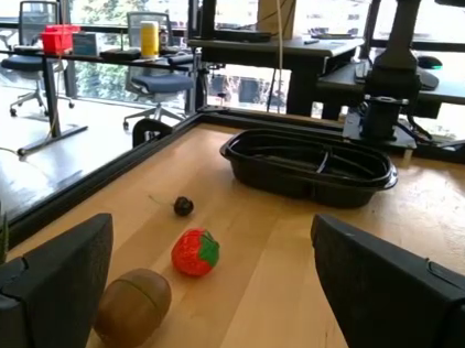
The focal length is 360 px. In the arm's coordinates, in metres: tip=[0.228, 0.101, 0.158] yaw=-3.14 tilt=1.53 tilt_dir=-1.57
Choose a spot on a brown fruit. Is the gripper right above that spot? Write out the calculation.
Brown fruit: pixel (136, 302)
Spot straight below the gripper: below the image
Offset right in the image ≈ -0.039 m
Offset up in the image ≈ 0.106 m
Image right, in the arm's axes = (cos(yaw), sin(yaw)) = (cos(-3.14), sin(-3.14)) = (-1.000, -0.002)
Image up, in the arm's axes = (-sin(yaw), cos(yaw)) = (0.002, -1.000)
Move = offset right × image right + offset up × image up = -0.039 × (-1.000, -0.002) + 0.106 × (0.002, -1.000) = (0.039, -0.106) m
New position = tip + move = (0.228, 0.101) + (0.039, -0.106) = (0.267, -0.005) m
Distance to move = √(0.039² + (-0.106)²) = 0.113 m
Lined up (within 0.02 m)? 0.113 ≥ 0.02, so no
